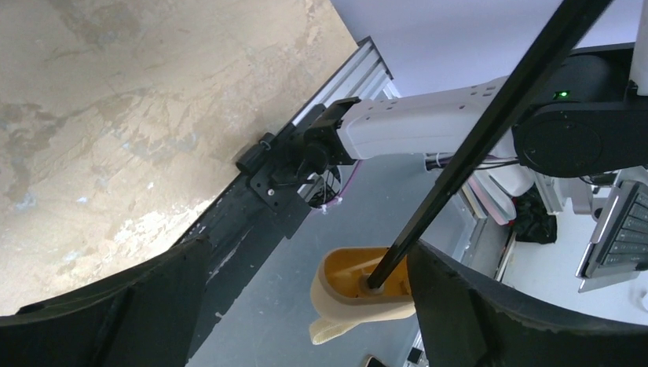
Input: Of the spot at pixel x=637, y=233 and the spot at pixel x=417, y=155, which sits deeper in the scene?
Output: the spot at pixel x=417, y=155
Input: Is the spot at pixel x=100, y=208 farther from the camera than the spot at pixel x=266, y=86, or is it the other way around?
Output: the spot at pixel x=266, y=86
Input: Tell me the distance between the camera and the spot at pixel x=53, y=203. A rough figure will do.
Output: 36 centimeters
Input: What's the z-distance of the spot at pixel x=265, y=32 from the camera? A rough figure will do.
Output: 54 centimeters
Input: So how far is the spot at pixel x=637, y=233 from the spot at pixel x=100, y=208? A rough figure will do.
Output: 76 centimeters
